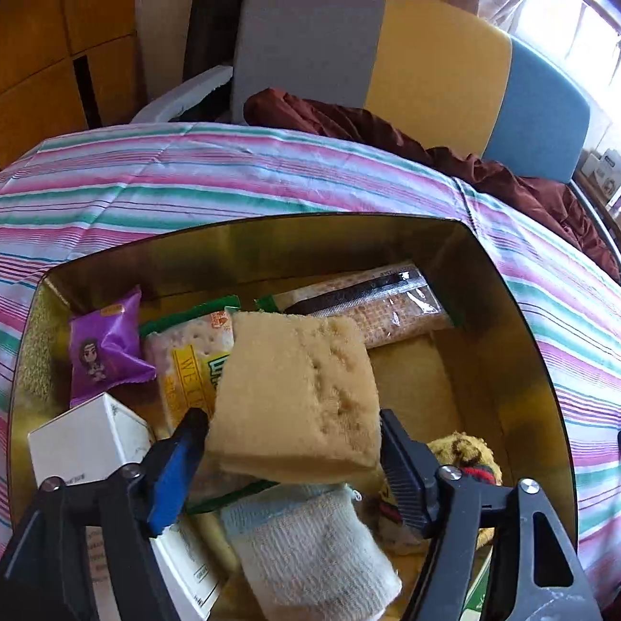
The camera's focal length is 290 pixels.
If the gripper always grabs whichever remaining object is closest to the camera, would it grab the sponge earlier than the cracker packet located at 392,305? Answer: yes
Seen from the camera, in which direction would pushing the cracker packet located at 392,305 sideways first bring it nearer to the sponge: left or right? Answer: left
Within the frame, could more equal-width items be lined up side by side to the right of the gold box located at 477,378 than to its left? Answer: no
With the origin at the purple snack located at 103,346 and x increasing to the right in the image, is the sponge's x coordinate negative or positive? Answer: positive
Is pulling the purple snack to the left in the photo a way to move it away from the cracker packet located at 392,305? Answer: yes
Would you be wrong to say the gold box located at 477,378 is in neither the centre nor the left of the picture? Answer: no
